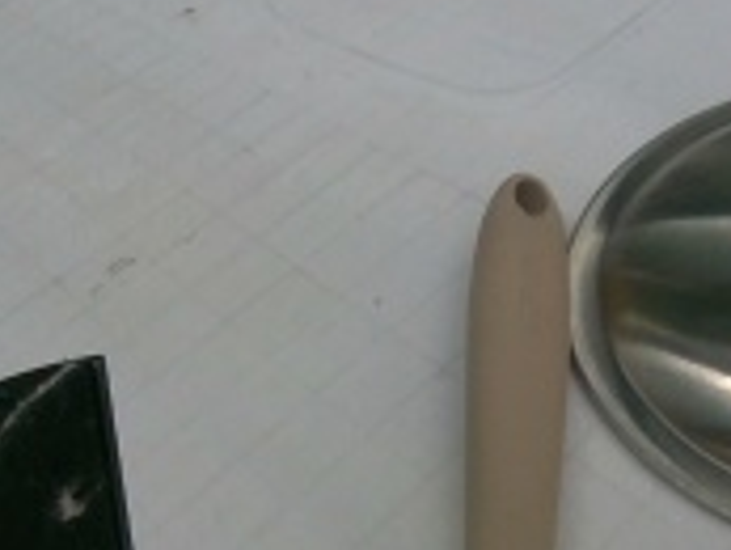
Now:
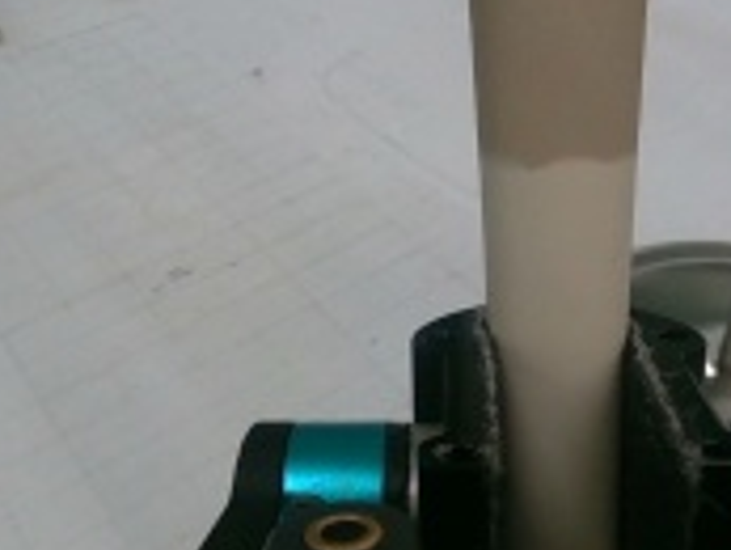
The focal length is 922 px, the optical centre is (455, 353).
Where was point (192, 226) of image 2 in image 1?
[130, 204]
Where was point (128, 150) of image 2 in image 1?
[46, 131]
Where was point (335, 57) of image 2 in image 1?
out of view
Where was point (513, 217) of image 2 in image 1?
moved
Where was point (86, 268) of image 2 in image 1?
[7, 282]
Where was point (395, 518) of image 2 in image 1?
on the gripper
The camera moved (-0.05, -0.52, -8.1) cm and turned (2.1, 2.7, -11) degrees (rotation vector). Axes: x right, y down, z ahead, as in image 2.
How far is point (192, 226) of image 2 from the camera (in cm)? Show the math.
Same point in image 1: (130, 204)
Lens distortion: small
With the camera's turn undone = (130, 204) rotated by (-2.1, -2.7, 11) degrees = (115, 172)
Disparity in x = 115 − 192 = -77 px
Pixels from centre = 115 − 455 = -340 px
Depth = (focal length × move right − pixels from centre × move ahead) / disparity = (922 × (-0.05) − (-340) × (-8.1)) / (-77) = (-46.1 − 2754) / (-77) = -2800.1 / (-77) = 36.4 cm
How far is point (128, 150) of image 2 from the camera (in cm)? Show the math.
Same point in image 1: (46, 131)
Lens distortion: small
With the camera's turn undone = (46, 131) rotated by (-2.1, -2.7, 11) degrees = (45, 83)
Disparity in x = 45 − 128 = -83 px
Pixels from centre = 45 − 455 = -410 px
Depth = (focal length × move right − pixels from centre × move ahead) / disparity = (922 × (-0.05) − (-410) × (-8.1)) / (-83) = (-46.1 − 3321) / (-83) = -3367.1 / (-83) = 40.6 cm
